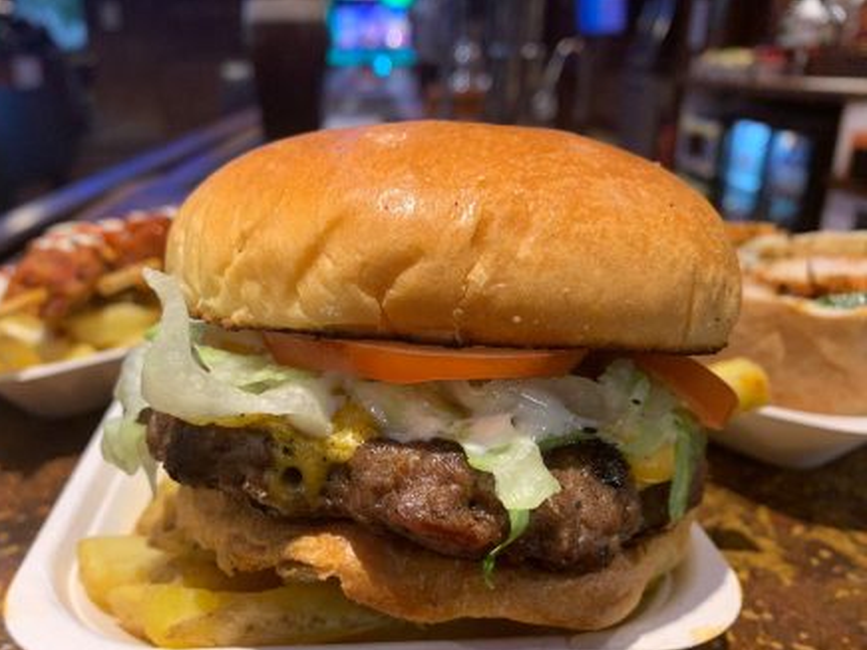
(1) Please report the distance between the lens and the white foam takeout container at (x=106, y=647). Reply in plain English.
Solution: The depth of the white foam takeout container at (x=106, y=647) is 9.3 inches.
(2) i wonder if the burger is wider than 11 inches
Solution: no
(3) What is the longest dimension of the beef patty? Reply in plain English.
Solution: The longest side of the beef patty is approximately 4.2 inches.
